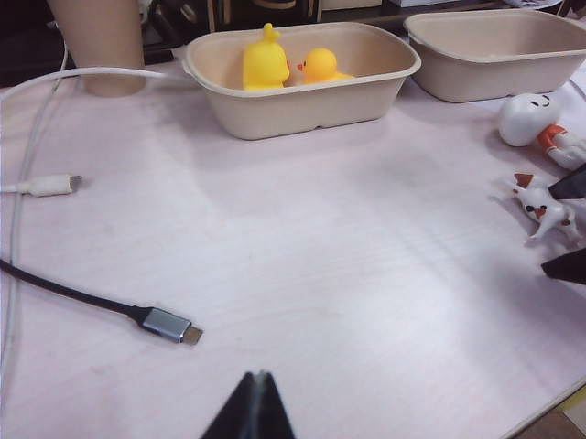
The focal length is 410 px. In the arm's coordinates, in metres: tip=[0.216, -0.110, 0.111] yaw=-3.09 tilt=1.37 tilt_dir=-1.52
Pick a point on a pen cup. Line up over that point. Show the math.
Pen cup: pixel (99, 41)
Going straight down, the gripper lands: below the picture
Gap right in the picture ≈ -0.151 m
Gap up in the picture ≈ 0.288 m
Picture right, in the arm's axes = (cos(yaw), sin(yaw)) = (cos(-3.09), sin(-3.09)) = (-0.999, -0.052)
Picture up, in the arm's axes = (-sin(yaw), cos(yaw)) = (0.052, -0.999)
Move = gap right × picture right + gap up × picture up = -0.151 × (-0.999, -0.052) + 0.288 × (0.052, -0.999) = (0.166, -0.280) m
New position = tip + move = (0.216, -0.110) + (0.166, -0.280) = (0.382, -0.390) m
Length of the move = √(0.166² + (-0.280)²) = 0.326 m
Lined up to begin with (within 0.02 m)? 0.326 ≥ 0.02, so no
